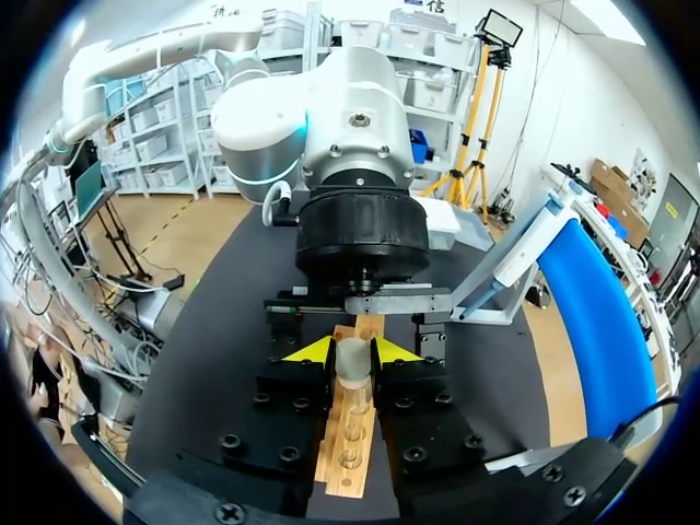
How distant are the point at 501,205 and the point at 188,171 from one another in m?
3.467

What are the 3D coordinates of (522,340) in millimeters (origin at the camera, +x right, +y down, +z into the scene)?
(325, 165, 339)

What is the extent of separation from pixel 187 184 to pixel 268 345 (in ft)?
9.125

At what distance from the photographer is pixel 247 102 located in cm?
16.4

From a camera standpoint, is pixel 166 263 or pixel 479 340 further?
pixel 166 263

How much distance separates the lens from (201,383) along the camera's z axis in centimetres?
25.7

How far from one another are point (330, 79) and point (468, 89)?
1.956 metres

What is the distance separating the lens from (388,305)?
14.4cm

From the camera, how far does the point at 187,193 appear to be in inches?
82.00

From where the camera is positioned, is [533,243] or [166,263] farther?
[166,263]

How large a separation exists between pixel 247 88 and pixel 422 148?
5.250ft

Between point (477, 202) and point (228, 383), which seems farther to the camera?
point (477, 202)

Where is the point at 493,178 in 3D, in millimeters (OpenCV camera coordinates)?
(1495, -826, 2061)

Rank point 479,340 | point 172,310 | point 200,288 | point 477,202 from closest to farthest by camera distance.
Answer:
point 479,340 < point 200,288 < point 172,310 < point 477,202

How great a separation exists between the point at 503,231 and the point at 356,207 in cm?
248.3

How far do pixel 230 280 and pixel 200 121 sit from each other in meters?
2.524

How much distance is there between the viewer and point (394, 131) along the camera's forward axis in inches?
6.25

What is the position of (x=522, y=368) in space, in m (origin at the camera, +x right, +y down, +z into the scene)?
(0.301, 0.202, 0.297)

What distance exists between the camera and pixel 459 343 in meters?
0.345

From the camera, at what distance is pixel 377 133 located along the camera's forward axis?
15.1 cm

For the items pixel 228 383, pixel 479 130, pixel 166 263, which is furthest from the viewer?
pixel 479 130

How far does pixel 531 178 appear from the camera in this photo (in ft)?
6.444

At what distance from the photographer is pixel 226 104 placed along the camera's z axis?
162 millimetres
